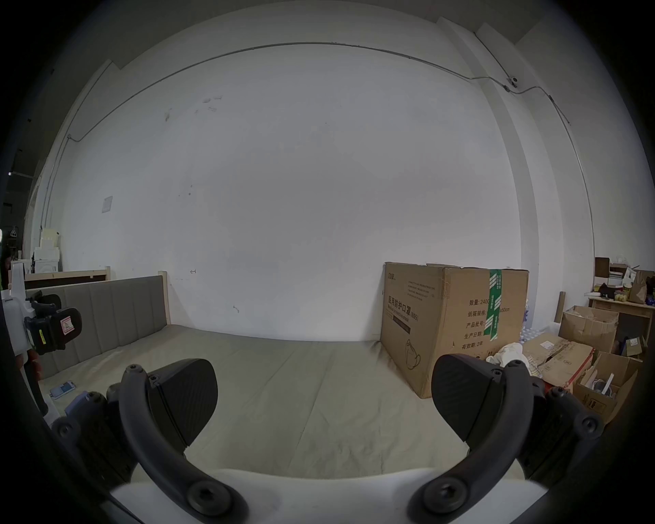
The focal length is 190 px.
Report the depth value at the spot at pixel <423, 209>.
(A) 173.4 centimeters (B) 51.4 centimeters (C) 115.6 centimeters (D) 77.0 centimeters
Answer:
C
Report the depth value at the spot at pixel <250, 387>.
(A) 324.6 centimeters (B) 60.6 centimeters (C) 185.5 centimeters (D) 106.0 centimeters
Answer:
B
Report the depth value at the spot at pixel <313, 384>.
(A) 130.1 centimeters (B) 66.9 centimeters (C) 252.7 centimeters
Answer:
B
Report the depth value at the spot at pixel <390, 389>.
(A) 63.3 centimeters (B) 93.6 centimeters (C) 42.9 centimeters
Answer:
A
